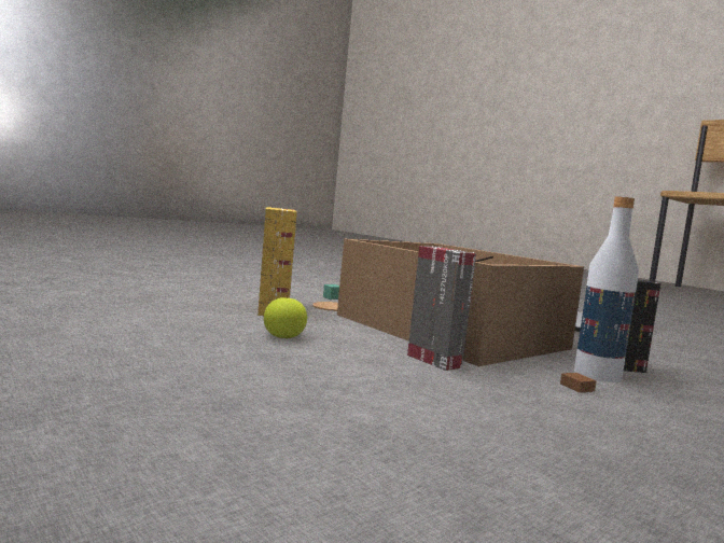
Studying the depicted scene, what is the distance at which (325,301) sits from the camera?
1.34 metres

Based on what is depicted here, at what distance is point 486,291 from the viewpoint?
0.86m

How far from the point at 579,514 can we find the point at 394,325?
0.61m

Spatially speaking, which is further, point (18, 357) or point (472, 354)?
point (472, 354)

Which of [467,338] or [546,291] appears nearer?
[467,338]

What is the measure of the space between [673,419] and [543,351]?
30.5cm

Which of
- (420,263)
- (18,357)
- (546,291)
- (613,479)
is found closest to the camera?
(613,479)

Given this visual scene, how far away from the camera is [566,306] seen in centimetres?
102.6

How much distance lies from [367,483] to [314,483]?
0.05m

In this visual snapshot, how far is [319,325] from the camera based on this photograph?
106.4cm

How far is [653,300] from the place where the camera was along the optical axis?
92.0 centimetres

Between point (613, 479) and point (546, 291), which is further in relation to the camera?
point (546, 291)

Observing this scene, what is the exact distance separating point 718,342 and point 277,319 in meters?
1.10

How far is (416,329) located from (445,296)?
0.09m

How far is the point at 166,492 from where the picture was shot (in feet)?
1.42

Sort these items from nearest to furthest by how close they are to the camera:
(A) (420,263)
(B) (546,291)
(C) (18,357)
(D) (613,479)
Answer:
(D) (613,479) < (C) (18,357) < (A) (420,263) < (B) (546,291)

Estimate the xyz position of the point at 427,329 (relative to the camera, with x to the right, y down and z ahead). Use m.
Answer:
(0.107, 0.094, 0.868)

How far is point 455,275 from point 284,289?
0.42 meters

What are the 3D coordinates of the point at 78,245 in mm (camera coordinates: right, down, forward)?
(-1037, -96, 1988)

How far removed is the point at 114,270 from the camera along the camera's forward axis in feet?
4.89

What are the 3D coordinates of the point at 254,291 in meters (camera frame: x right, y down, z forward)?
(-0.275, 0.051, 1.382)

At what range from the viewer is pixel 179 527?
15.36 inches

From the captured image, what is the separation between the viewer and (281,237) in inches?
42.90
